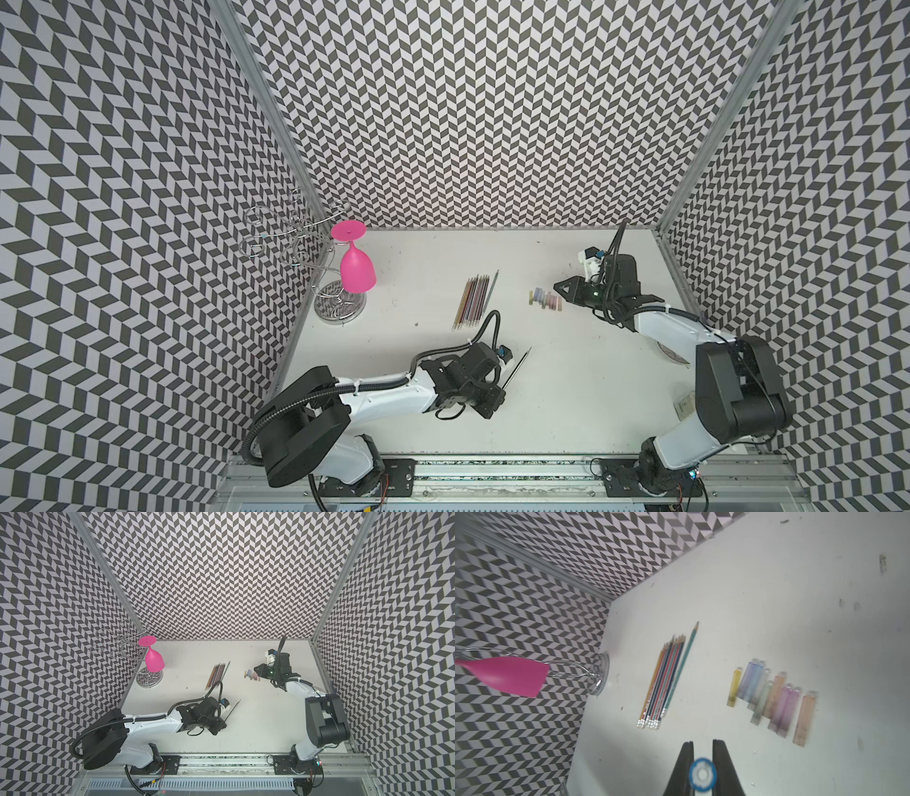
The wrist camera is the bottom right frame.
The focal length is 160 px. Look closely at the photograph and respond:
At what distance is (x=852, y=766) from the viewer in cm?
13.6

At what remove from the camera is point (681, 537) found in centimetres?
37.3

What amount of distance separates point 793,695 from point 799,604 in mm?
106

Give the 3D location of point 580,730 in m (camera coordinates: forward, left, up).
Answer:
(0.647, 0.471, -0.262)

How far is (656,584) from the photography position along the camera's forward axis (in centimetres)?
46.3

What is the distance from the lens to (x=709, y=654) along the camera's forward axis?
0.271 m

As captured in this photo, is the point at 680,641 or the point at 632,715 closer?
the point at 680,641

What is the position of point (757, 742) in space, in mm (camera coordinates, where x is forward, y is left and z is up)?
(190, -75, -90)

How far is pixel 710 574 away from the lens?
0.319 meters

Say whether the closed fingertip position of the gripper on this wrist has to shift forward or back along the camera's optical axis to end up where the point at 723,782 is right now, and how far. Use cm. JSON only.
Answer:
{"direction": "back", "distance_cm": 3.3}

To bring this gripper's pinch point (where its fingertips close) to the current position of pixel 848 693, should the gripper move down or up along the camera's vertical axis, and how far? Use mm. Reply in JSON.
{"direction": "up", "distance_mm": 23}

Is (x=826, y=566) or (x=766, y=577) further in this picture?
(x=766, y=577)

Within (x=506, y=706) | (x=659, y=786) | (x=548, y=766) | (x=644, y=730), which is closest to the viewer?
(x=659, y=786)

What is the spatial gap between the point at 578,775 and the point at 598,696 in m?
0.235

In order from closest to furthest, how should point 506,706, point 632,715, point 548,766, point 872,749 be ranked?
point 872,749
point 632,715
point 506,706
point 548,766

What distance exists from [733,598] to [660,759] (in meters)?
0.296

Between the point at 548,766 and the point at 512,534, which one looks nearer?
the point at 512,534

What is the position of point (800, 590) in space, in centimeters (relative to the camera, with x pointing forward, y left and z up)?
(20.1, -13.3, 8.4)

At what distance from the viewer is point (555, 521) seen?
1.287 ft

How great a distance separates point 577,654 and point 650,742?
53.3cm

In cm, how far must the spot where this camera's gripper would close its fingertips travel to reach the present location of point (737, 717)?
13.2

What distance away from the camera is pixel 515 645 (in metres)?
0.517

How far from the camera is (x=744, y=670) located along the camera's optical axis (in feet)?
0.730

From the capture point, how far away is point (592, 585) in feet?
2.058

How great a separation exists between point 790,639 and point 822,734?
0.099 meters

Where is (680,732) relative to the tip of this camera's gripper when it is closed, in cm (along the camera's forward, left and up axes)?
(17.6, 2.5, -6.4)

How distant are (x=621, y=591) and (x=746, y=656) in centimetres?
60.3
